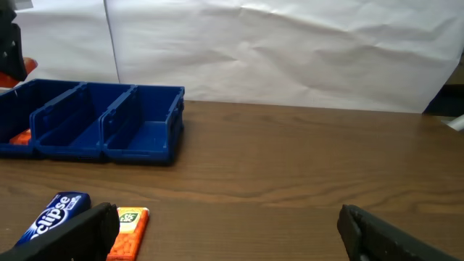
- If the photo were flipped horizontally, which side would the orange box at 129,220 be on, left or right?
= right
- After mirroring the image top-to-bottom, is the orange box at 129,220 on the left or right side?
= left
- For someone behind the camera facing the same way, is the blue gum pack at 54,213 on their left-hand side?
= yes
